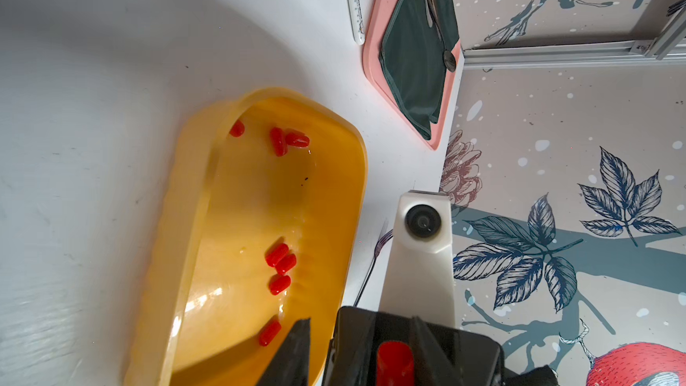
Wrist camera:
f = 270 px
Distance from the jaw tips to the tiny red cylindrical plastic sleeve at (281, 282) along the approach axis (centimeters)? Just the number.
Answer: 13.6
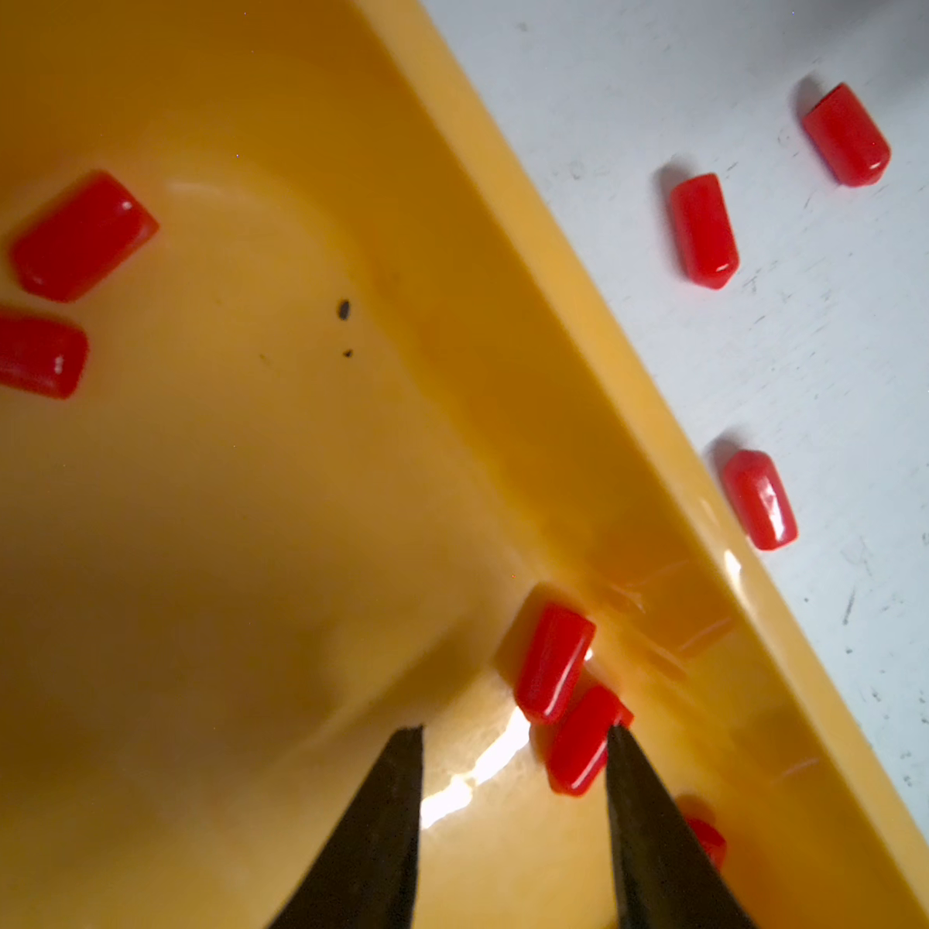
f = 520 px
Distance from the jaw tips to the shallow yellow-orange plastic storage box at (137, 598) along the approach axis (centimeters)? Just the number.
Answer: 1.8
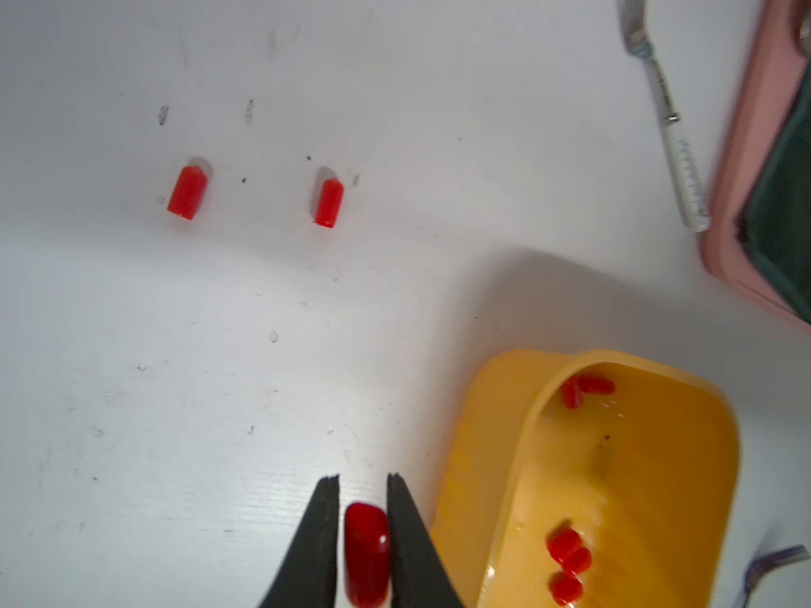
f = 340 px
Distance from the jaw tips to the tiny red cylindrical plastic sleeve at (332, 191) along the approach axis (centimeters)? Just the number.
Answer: 12.3
